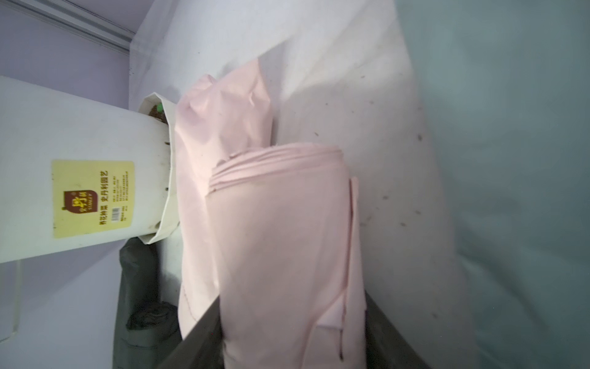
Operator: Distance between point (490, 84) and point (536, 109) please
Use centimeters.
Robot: Roughly 1.5 cm
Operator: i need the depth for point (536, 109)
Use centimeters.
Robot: Roughly 6.5 cm
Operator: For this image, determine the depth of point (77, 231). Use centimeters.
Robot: Roughly 18.3 cm
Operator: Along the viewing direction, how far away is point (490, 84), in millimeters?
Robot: Roughly 72 mm
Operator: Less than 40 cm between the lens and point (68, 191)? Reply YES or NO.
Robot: YES
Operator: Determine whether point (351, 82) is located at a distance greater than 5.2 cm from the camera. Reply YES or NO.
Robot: YES
